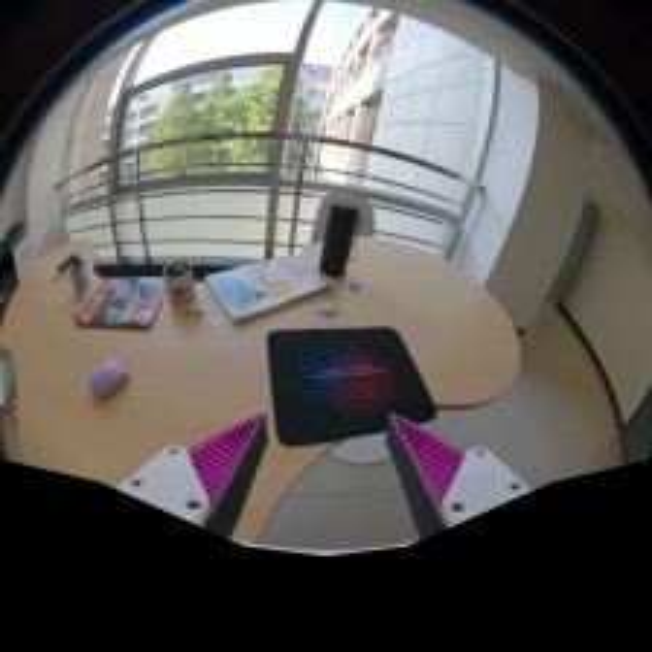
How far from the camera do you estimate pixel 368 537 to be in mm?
756

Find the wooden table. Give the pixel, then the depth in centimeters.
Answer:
[205,365], 43.1 centimeters

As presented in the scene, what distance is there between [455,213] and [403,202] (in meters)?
0.502

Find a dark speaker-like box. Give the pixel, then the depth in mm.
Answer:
(336, 240), 658 mm

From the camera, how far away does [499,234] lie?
1405 mm

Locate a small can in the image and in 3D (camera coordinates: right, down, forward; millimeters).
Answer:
(181, 289), at (-327, -80, 506)

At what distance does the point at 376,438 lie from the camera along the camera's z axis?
3.750 feet

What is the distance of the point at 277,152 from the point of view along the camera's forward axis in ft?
4.606

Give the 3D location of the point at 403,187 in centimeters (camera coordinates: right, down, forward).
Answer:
(55.3, -99.1, 158.8)

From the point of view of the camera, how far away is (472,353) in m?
0.580

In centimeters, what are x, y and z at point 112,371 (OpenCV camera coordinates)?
(-39.2, 8.4, 33.1)

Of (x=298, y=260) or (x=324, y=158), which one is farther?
(x=324, y=158)

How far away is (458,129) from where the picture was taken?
4.512 feet

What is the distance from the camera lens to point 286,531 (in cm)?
74.5

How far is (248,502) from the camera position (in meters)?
0.273

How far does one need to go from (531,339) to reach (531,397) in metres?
0.897

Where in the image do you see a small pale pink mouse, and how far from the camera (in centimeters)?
[112, 376], 32.7 centimeters

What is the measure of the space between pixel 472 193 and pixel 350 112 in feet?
3.697

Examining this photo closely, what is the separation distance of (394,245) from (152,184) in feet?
5.974

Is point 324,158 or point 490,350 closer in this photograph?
point 490,350

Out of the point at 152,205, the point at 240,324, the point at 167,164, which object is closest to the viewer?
the point at 240,324
